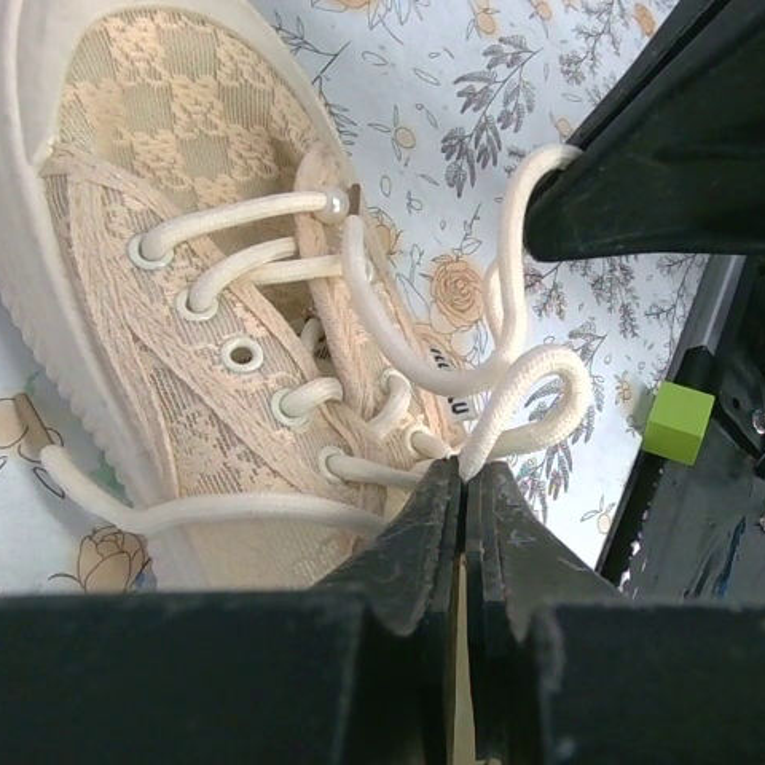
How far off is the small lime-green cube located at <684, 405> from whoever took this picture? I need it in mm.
315 millimeters
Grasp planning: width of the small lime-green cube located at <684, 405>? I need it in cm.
2.6 centimeters
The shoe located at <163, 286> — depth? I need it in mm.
149 millimeters
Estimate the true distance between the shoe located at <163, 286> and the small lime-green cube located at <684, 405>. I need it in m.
0.235 meters
